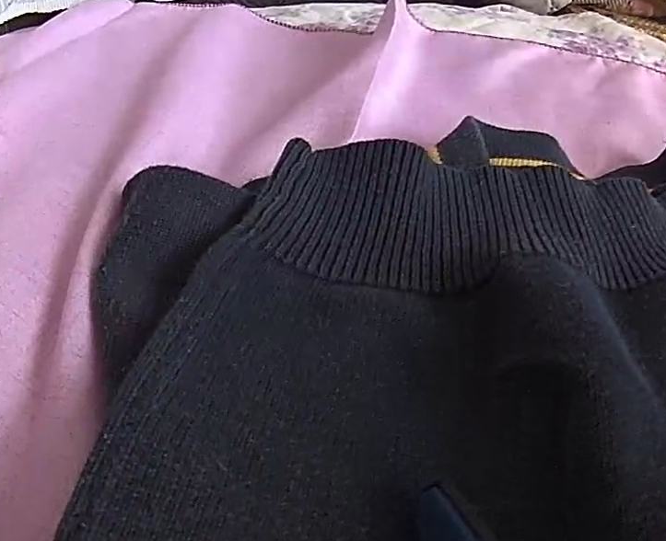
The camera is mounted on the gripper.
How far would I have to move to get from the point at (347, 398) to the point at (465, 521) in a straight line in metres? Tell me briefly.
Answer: Close to 0.042 m.
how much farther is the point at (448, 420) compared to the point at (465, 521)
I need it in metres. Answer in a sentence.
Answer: The point at (448, 420) is 0.030 m farther back.
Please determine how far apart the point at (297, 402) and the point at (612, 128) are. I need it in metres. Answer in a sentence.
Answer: They're about 0.235 m apart.
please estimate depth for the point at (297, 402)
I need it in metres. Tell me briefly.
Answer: Close to 0.124 m.
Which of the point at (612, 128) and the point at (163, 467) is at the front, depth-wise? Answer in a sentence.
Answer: The point at (163, 467) is nearer.
